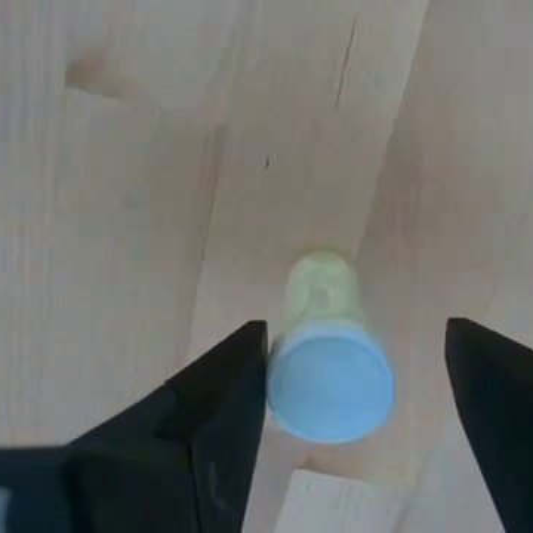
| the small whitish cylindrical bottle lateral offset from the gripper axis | Left: 0.7cm |
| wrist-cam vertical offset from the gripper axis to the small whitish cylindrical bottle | Down: 0.1cm |
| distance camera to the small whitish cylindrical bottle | 9.6cm |
